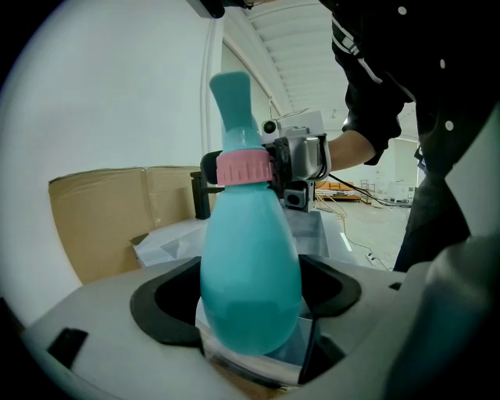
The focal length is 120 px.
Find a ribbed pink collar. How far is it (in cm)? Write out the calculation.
Location: (244, 168)
Edges: (242, 150), (245, 184)
Size in pixels = √((245 - 242)² + (184 - 150)²) = 34 px
Actual size ≈ 2.2 cm
Depth = focal length · actual size / size in pixels = 120 · 2.2 / 34 = 7.8 cm
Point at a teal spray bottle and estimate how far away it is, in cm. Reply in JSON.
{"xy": [250, 266], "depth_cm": 6.3}
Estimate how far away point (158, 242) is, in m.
0.245
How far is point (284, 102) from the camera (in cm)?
241.1
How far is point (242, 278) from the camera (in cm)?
6.1
